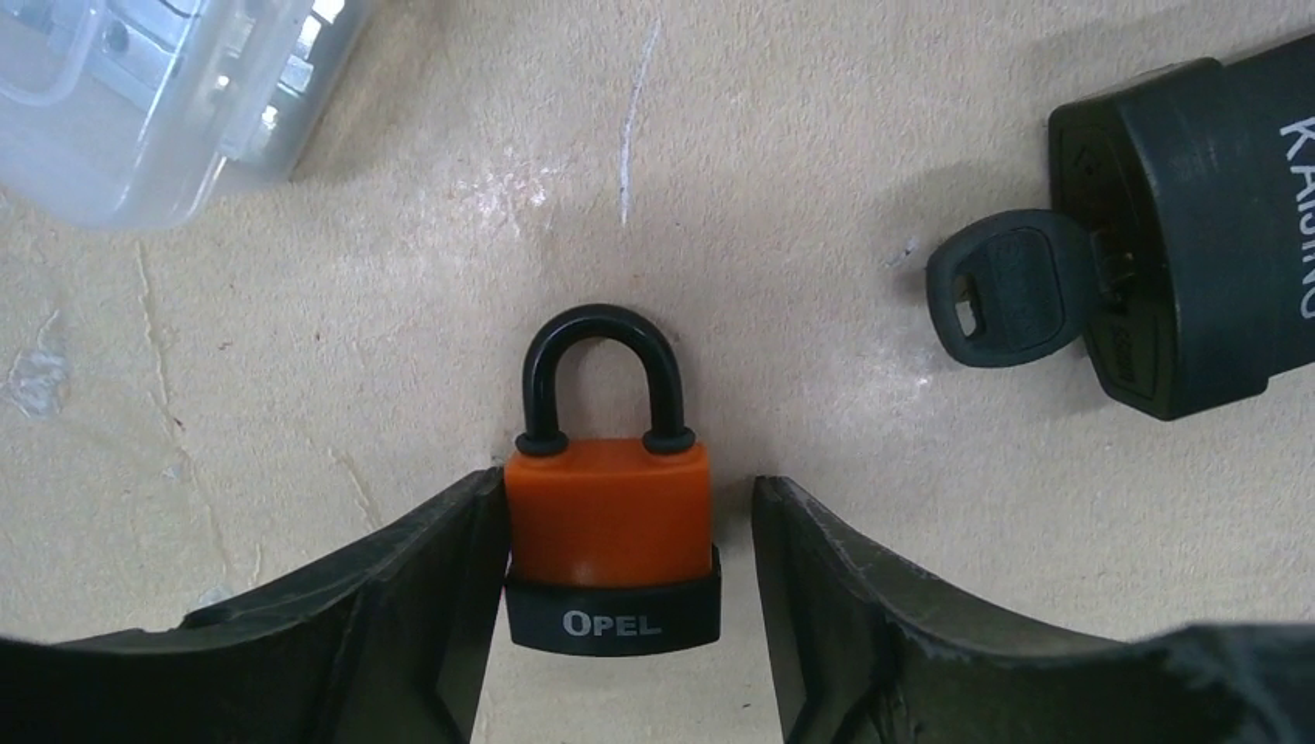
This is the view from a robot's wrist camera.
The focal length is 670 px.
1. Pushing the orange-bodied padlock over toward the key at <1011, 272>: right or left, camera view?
right
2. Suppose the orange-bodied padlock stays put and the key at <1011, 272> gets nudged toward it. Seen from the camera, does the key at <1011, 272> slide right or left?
left
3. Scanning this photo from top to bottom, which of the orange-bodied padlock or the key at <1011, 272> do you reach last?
the orange-bodied padlock
